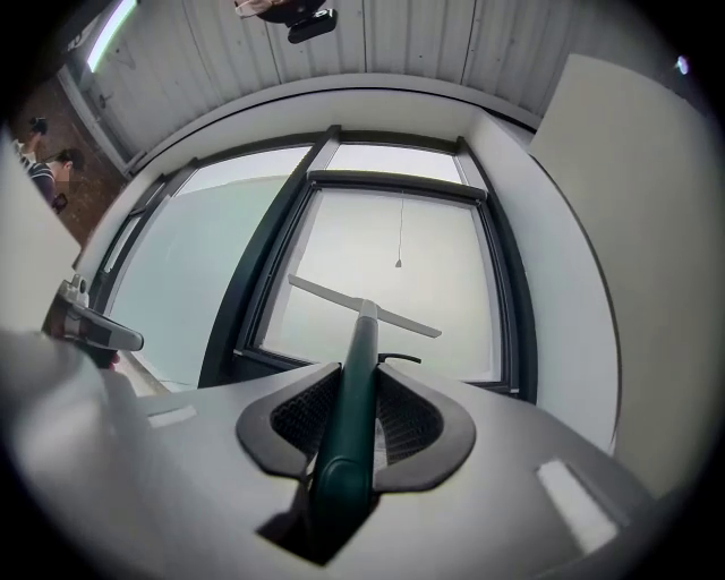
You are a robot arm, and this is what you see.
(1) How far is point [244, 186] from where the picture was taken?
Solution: Maybe 85.4 centimetres.
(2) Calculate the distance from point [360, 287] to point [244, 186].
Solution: My estimate is 99.3 centimetres.
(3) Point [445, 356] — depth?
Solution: Roughly 46.4 centimetres.
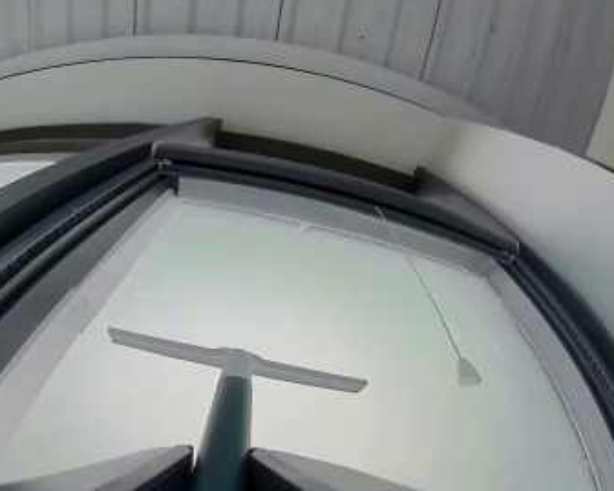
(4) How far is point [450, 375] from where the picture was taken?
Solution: Maybe 31.8 centimetres.
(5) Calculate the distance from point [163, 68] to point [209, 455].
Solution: My estimate is 135.7 centimetres.
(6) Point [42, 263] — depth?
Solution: Roughly 18.8 centimetres.
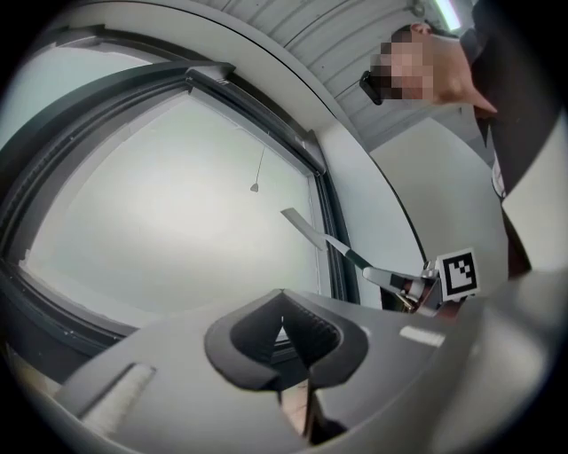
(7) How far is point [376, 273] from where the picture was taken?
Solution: Maybe 18.9 centimetres.
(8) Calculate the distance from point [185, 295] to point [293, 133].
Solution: My estimate is 130.5 centimetres.
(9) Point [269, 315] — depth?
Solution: Roughly 8.5 centimetres.
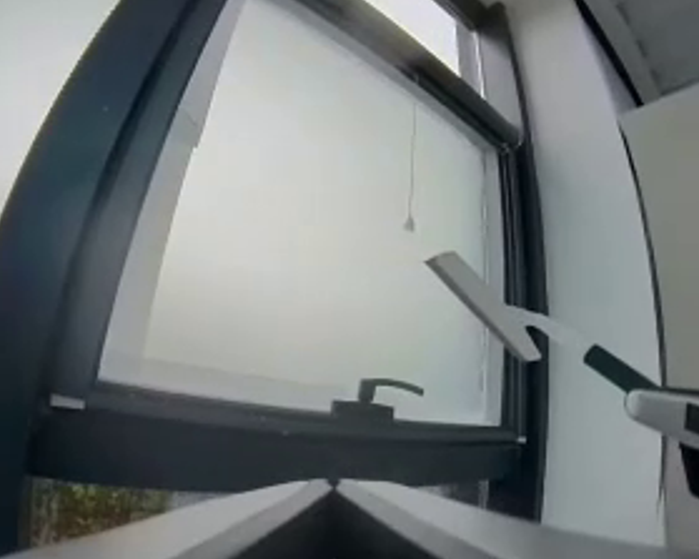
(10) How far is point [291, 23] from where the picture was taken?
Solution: Maybe 67.3 centimetres.
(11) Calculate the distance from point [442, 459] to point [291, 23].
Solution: My estimate is 85.1 centimetres.
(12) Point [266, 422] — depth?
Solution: Roughly 40.6 centimetres.
